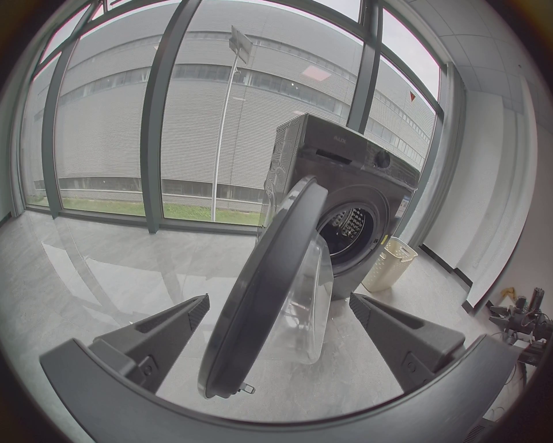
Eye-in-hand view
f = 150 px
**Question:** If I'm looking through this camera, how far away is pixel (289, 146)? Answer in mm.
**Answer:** About 430 millimetres from the camera.

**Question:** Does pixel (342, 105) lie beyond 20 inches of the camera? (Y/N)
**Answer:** Y.

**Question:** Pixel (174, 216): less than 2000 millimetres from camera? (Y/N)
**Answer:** Y.

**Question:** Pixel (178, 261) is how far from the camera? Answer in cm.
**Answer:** Depth: 82.8 centimetres.

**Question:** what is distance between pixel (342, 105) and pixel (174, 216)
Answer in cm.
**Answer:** 168.1 centimetres or so.

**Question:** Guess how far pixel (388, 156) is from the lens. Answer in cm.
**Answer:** Somewhere near 40.5 centimetres.

